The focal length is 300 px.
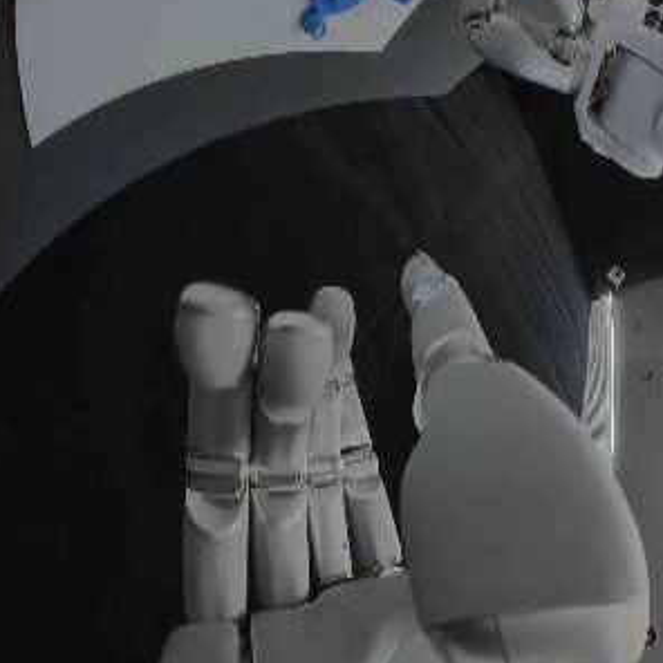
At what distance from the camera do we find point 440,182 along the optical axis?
107.8 centimetres

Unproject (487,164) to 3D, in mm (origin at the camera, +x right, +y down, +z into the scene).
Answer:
(769, -737, 1379)

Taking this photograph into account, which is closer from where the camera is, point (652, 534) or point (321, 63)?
point (321, 63)

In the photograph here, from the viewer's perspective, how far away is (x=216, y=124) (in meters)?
0.305

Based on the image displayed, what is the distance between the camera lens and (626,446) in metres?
1.085

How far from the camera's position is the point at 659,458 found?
0.863 m

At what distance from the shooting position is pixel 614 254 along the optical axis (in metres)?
1.938

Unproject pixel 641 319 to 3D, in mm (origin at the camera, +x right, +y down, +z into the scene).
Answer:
(2398, -204, 1554)

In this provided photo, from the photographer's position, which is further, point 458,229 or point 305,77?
point 458,229

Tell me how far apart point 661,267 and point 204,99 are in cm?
325.8

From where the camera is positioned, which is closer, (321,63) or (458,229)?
(321,63)

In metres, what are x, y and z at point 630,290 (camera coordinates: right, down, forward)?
(2.672, -0.450, 1.871)

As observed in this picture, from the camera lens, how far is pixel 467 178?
1.212 meters

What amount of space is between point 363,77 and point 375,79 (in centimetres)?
3.9

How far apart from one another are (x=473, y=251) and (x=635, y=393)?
143.2 centimetres

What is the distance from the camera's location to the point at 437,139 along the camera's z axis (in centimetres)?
114.1

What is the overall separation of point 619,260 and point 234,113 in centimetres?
315.0

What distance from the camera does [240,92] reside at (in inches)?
11.40

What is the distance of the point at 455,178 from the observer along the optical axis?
1154 millimetres

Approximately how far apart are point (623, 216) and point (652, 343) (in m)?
1.040

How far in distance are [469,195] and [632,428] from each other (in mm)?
1448
